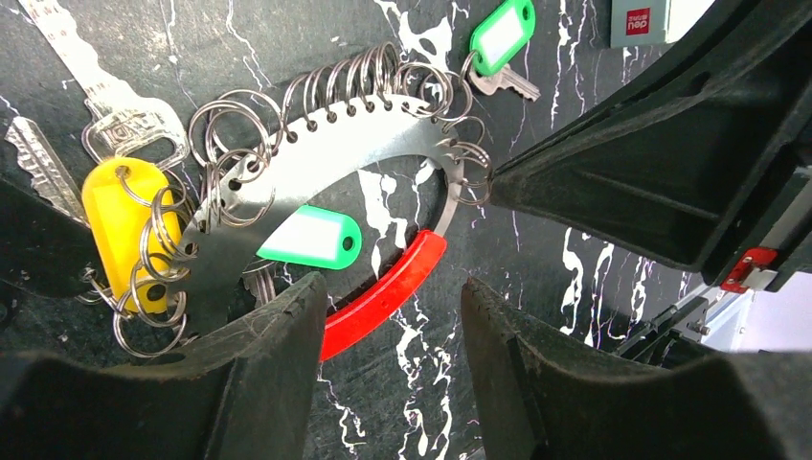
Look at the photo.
If the red tag at pixel column 635, row 29 and the red plastic segment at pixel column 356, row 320 swapped places, which way would the red tag at pixel column 635, row 29 have to move across the image, left or right? Format: JSON
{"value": "left"}
Scanning the photo from the right edge inward, does the red tag at pixel column 635, row 29 show up earlier than the red plastic segment? Format: JSON
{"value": "yes"}
Which way would you flick the yellow-headed key at pixel column 117, row 213, right or left from the camera's view, to widen its gap to the small green tag at pixel column 314, row 240? Format: JSON
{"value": "left"}
Would the yellow-headed key at pixel column 117, row 213 survive a crop that discards everything to the left of the gripper? Format: JSON
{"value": "no"}
